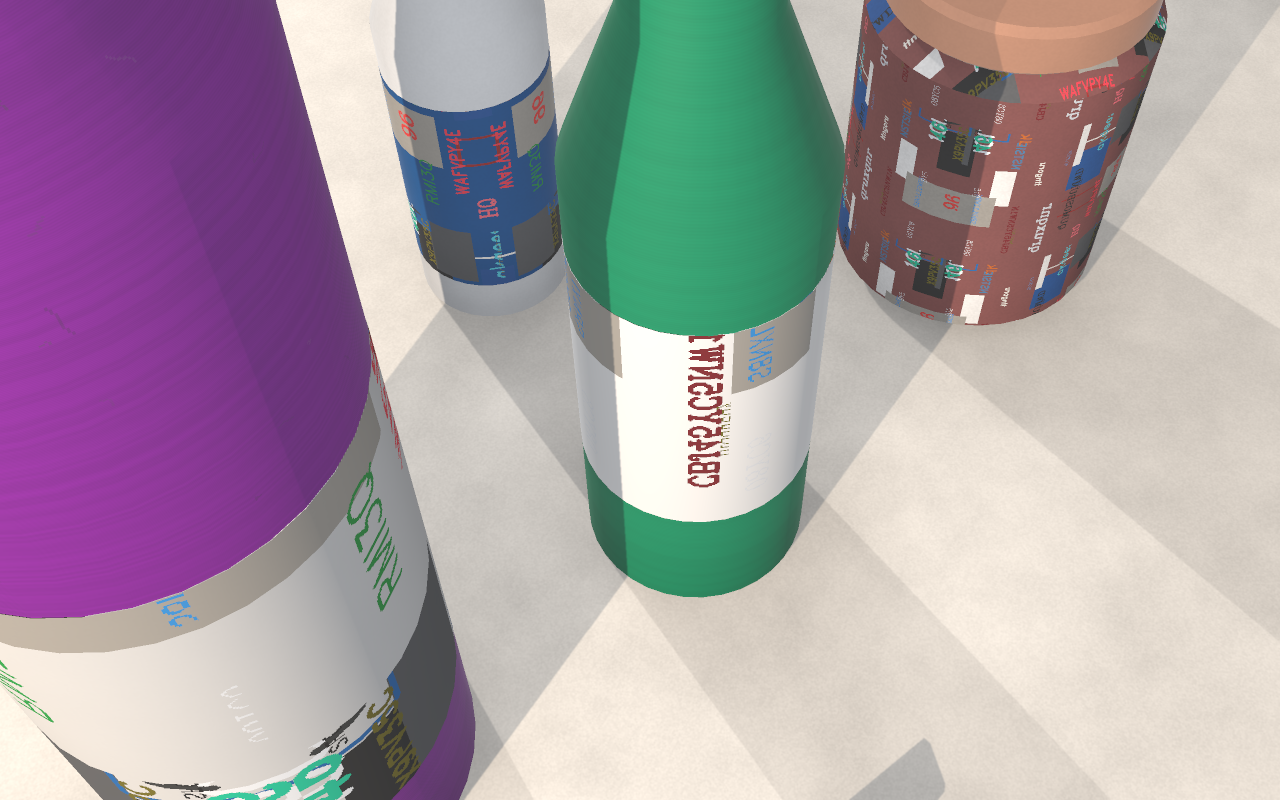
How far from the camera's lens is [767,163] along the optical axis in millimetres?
276

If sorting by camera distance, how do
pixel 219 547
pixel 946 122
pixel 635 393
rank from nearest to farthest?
pixel 219 547
pixel 635 393
pixel 946 122

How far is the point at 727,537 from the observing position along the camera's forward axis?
0.37 metres

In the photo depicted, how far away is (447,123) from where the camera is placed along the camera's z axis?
0.39 m

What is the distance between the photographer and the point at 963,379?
0.44 m

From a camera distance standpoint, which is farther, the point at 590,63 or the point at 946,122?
the point at 946,122

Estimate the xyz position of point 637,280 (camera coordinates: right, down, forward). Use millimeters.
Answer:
(-1, -24, 294)

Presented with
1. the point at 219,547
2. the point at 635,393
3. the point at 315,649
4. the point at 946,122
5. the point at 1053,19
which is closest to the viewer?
the point at 219,547

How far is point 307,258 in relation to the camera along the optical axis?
0.21m

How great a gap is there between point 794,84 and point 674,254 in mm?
39

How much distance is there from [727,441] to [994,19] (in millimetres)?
124

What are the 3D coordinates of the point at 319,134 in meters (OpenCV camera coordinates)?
(-0.111, -0.092, 0.505)

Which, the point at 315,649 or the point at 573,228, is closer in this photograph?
the point at 315,649

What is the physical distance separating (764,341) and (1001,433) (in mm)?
142

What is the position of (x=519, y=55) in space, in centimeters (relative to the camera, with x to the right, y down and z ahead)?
(-3.1, -8.9, 38.0)

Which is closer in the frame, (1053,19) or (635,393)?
(635,393)

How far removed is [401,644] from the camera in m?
0.29

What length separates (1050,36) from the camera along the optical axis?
0.36 m

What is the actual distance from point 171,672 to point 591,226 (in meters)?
0.12

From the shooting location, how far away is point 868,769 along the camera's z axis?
1.207 ft

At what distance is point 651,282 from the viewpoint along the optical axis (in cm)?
29.2

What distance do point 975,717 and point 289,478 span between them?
0.22 meters

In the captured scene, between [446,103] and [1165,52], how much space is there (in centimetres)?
27.6
